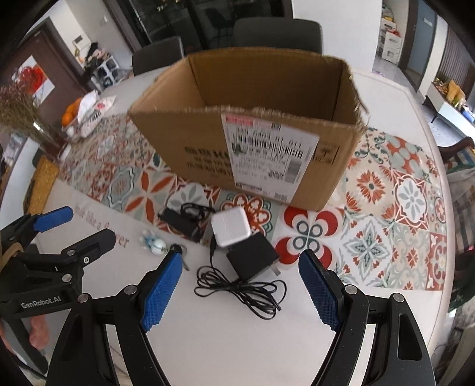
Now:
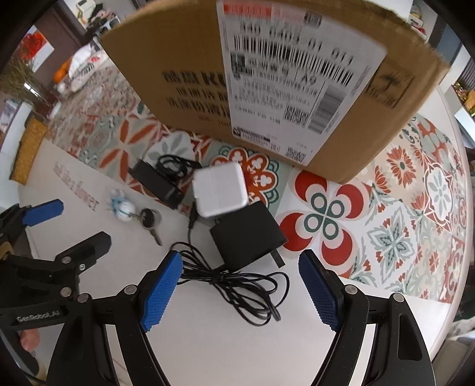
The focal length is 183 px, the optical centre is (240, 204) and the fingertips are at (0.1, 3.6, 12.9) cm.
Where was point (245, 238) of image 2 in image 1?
[251, 258]
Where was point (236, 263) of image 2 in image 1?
[247, 276]
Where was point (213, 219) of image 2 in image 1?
[227, 248]
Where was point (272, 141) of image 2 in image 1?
[263, 190]
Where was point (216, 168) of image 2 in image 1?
[226, 211]
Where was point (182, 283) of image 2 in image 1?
[210, 294]
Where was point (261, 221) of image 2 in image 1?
[261, 246]
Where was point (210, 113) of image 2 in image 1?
[219, 173]
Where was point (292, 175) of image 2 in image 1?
[281, 211]
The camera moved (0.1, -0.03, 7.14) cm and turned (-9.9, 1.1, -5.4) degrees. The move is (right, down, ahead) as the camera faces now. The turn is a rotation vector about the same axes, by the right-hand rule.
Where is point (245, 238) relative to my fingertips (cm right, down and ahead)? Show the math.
Same point in image 1: (251, 258)
Lens distortion: too large to triangulate
Depth ~ 13.8 cm
Right of the camera = (x - centre x) * depth / focal length = (245 - 240) * 13.8 / 183 = 0.4 cm
Down from the camera = (y - centre y) * depth / focal length = (238 - 204) * 13.8 / 183 = 2.6 cm
From the fingertips = (right, down, depth) - fingertips = (0.4, 2.6, 13.8) - (0.1, 3.6, 12.9) = (0.3, -1.0, 0.9) cm
Between the fingers? maybe
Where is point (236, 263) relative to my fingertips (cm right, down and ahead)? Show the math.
Same point in image 1: (247, 276)
Lens distortion: too large to triangulate
Depth ~ 13.2 cm
Right of the camera = (x - centre x) * depth / focal length = (236 - 240) * 13.2 / 183 = -0.3 cm
Down from the camera = (y - centre y) * depth / focal length = (263 - 204) * 13.2 / 183 = 4.3 cm
From the fingertips = (right, down, depth) - fingertips = (-0.3, 4.3, 13.2) - (0.1, 3.6, 12.9) = (-0.4, 0.7, 0.3) cm
Between the fingers? yes
